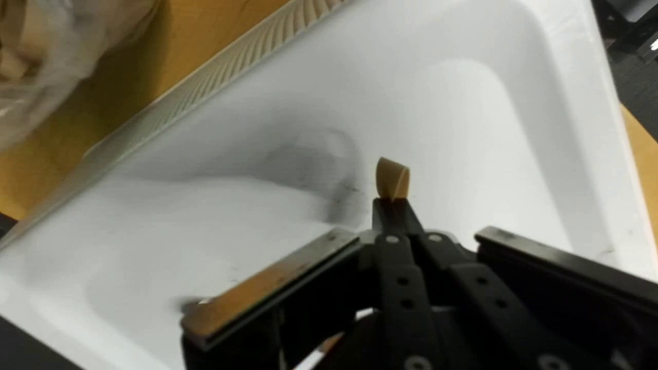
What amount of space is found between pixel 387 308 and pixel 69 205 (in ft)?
0.632

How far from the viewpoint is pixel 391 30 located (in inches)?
6.40

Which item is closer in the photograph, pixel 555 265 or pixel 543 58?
pixel 555 265

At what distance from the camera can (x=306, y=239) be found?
21.9 cm

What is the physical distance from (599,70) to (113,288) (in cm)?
28.7

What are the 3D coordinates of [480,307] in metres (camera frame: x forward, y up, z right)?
(0.087, -0.028, 0.035)

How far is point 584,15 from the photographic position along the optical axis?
0.161m

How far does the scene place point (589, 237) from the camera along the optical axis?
8.65 inches

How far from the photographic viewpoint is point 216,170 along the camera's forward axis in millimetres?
194

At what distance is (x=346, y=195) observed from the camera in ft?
0.672

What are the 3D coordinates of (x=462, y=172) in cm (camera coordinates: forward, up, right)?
(19.9, 0.7, 7.0)

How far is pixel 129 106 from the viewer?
33.7cm

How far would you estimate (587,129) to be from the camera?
186mm

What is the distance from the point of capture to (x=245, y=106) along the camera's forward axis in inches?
6.99

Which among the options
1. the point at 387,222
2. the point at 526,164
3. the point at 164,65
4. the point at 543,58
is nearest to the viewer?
the point at 387,222

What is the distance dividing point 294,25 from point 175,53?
0.183m

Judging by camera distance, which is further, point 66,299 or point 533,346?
point 66,299

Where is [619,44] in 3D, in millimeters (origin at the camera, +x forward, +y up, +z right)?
(306, 115, 235)

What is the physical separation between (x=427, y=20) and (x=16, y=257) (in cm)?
25.5

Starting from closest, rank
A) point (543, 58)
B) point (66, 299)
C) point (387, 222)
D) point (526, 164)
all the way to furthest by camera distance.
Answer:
point (387, 222) → point (543, 58) → point (526, 164) → point (66, 299)

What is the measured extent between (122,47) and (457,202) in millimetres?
291

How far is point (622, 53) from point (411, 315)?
33.8 cm

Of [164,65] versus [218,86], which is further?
[164,65]
